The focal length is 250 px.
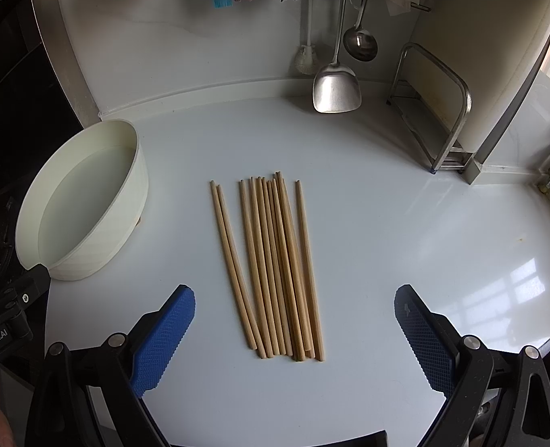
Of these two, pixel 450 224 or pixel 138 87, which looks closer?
pixel 450 224

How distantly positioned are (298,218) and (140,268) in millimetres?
222

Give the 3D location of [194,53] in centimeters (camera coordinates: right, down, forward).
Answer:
(-16.2, -32.5, 38.0)

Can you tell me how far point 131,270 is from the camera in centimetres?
29.3

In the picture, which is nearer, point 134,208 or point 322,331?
point 322,331

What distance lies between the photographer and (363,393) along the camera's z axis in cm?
21.0

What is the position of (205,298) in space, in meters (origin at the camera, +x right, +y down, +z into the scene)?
(-0.082, 0.087, 0.274)

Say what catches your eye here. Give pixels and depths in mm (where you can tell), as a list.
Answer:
- ladle (361, 42): 323 mm
- metal spatula (336, 87): 386 mm
- metal rack (434, 111)

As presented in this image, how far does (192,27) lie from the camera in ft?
1.084

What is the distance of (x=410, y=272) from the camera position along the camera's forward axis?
0.277 meters

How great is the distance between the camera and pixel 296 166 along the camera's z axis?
0.370 meters

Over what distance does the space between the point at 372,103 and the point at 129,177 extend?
475 mm

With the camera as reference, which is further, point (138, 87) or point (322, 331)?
point (138, 87)

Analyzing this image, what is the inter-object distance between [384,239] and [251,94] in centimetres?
38.6

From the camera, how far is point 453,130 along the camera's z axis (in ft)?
0.910

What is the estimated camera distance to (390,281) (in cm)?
27.3

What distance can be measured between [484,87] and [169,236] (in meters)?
0.486

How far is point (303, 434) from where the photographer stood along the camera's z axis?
7.50 inches
